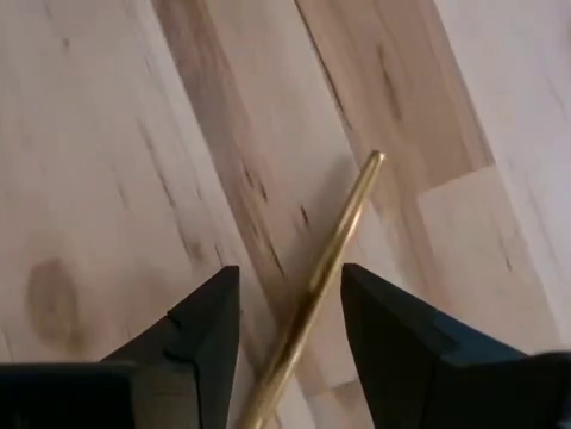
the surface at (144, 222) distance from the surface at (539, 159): 13 centimetres
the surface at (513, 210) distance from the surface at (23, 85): 17 centimetres
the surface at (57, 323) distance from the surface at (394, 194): 12 centimetres
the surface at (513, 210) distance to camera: 13 centimetres
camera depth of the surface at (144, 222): 12 centimetres
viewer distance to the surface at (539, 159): 13 centimetres
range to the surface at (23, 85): 12 centimetres
